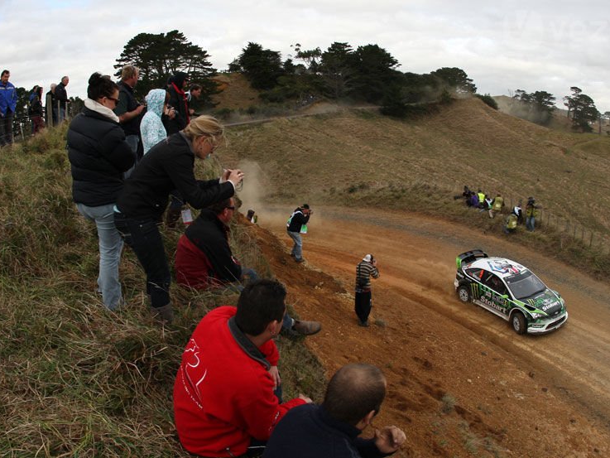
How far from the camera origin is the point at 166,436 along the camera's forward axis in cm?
400

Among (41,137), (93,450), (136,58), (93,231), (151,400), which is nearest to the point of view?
(93,450)

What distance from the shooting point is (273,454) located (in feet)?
9.58

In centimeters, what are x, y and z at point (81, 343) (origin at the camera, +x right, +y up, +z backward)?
(-225, -115, -490)

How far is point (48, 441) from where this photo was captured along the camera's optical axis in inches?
147

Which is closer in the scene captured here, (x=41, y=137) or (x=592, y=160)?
(x=41, y=137)

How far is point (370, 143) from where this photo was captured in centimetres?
4808

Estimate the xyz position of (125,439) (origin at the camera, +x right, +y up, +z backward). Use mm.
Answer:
(-1463, -1715, -3969)

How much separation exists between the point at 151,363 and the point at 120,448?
3.14 feet

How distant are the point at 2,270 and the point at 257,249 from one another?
4937 mm

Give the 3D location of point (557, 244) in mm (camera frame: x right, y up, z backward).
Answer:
(10395, -645, -19719)

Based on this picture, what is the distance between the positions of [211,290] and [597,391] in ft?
36.4

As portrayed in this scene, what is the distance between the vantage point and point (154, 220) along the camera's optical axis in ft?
16.6

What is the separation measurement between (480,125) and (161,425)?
63.0m

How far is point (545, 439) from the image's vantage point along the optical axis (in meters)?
9.77

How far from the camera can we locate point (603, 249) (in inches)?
787

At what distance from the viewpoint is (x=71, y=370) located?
4584mm

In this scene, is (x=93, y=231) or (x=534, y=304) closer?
(x=93, y=231)

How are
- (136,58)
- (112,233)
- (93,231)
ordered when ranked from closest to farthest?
(112,233), (93,231), (136,58)

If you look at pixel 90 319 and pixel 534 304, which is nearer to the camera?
pixel 90 319

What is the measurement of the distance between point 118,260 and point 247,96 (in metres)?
58.7

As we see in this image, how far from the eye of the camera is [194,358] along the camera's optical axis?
11.7 feet

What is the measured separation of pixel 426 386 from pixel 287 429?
24.4ft
